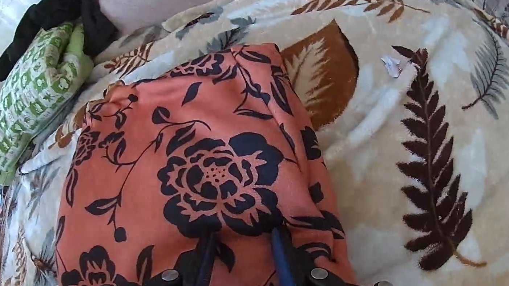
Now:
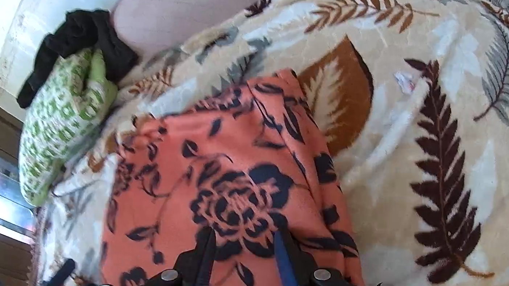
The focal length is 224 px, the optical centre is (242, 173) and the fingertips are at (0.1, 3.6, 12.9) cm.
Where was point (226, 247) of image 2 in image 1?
[200, 222]
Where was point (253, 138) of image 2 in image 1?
[234, 106]
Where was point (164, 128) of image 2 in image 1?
[135, 95]
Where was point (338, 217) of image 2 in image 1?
[323, 195]
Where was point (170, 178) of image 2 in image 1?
[138, 145]
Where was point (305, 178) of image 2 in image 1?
[294, 152]
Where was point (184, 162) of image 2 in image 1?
[153, 129]
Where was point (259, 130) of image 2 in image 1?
[241, 98]
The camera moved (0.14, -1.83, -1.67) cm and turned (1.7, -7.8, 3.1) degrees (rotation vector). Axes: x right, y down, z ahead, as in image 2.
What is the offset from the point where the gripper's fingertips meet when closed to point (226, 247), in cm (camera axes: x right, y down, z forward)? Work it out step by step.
Same point in image 1: (200, 222)
Lens distortion: too large to triangulate
Estimated depth ~ 14.5 cm
Right of the camera ~ -1.1 cm
Down from the camera ~ 5.0 cm
Offset = (right, down, depth) - fingertips = (-1.1, 5.0, 14.5) - (0.1, 3.6, 12.9) = (-1.2, 1.4, 1.6) cm
Between the fingers? maybe
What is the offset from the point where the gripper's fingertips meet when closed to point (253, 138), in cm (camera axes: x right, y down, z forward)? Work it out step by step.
Same point in image 1: (234, 106)
Lens distortion: too large to triangulate
Estimated depth ~ 16.4 cm
Right of the camera = (x - centre x) * depth / focal length = (253 - 242) * 16.4 / 224 = 0.8 cm
Down from the camera = (y - centre y) * depth / focal length = (138 - 173) * 16.4 / 224 = -2.6 cm
Offset = (right, down, depth) - fingertips = (0.8, -2.6, 16.4) - (0.1, 3.6, 12.9) = (0.7, -6.2, 3.5) cm
Between the fingers? no
